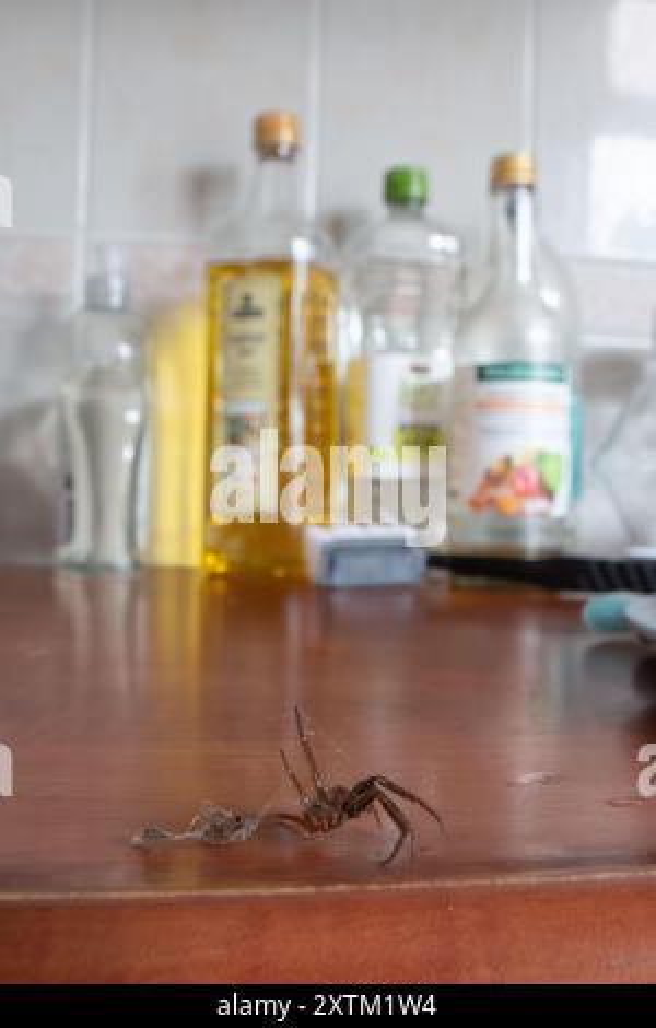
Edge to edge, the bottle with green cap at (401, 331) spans 8 centimeters.
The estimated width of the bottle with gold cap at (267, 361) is 8 centimeters.
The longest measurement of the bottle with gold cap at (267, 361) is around 31 centimeters.
